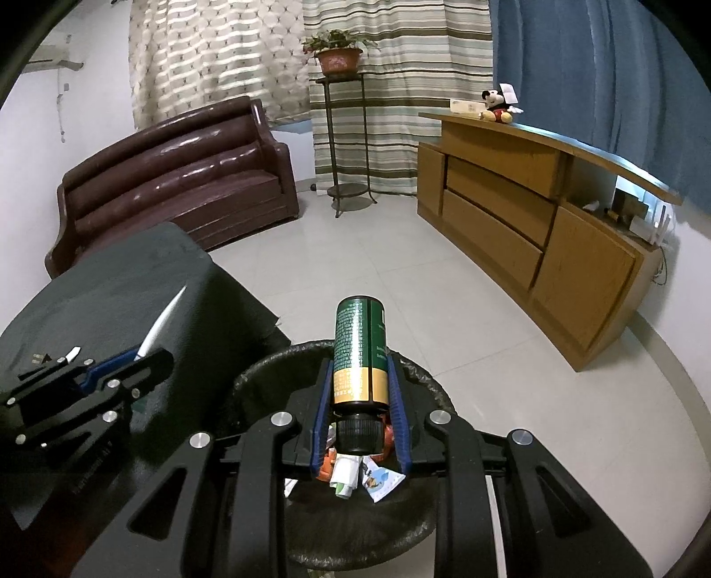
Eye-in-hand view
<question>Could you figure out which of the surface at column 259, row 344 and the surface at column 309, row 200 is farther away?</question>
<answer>The surface at column 309, row 200.</answer>
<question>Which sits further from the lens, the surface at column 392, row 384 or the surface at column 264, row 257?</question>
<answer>The surface at column 264, row 257.</answer>
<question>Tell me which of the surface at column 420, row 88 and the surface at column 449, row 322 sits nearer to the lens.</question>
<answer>The surface at column 449, row 322.</answer>
